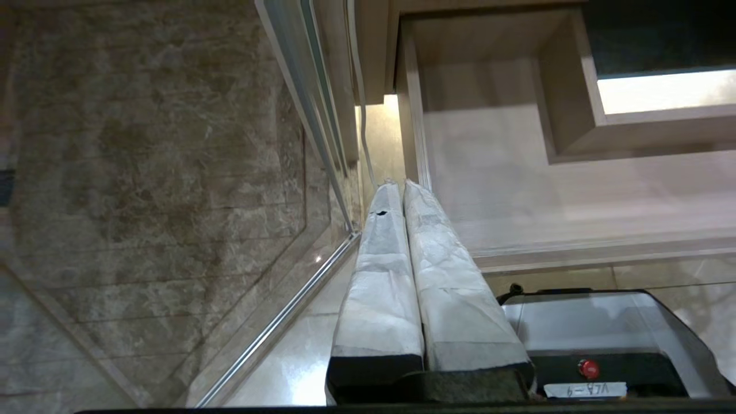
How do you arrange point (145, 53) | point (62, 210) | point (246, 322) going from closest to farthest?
point (246, 322) < point (62, 210) < point (145, 53)

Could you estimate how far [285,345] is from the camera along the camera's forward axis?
2.530 feet

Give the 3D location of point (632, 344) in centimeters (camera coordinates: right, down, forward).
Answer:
(40.9, 19.8, 55.3)

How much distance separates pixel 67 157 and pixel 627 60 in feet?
3.981

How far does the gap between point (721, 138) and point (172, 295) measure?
104.0cm

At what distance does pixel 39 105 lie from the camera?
92.3 cm

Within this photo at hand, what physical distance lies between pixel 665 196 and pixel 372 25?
536 mm

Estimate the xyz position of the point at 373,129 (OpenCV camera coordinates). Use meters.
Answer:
(0.027, -0.201, 0.895)

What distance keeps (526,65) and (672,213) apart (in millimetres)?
337

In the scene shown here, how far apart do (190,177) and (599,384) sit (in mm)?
877

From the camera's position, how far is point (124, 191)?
85.3cm

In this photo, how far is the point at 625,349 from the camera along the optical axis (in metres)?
0.551

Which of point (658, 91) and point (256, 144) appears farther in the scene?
point (256, 144)

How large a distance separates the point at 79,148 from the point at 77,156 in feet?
0.068

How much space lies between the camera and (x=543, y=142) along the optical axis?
61.6 cm

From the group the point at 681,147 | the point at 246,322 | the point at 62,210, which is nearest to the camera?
the point at 681,147

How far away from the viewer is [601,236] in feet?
1.897

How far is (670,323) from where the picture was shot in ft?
1.824

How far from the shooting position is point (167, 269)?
2.621 ft

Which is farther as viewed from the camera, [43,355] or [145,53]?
[145,53]

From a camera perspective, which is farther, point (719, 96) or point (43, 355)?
point (43, 355)

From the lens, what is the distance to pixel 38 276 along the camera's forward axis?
2.667 ft

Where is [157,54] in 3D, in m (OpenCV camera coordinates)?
(-0.515, -0.400, 0.940)
